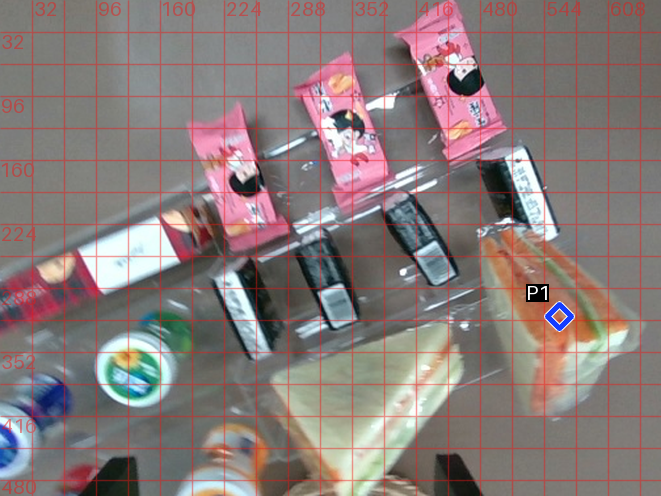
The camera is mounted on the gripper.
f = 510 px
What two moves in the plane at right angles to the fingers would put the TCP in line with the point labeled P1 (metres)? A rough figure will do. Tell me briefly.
0.15 metres right and 0.02 metres up, then it's aligned.

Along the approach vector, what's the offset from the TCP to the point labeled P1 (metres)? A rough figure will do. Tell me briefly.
Approx. 0.14 metres.

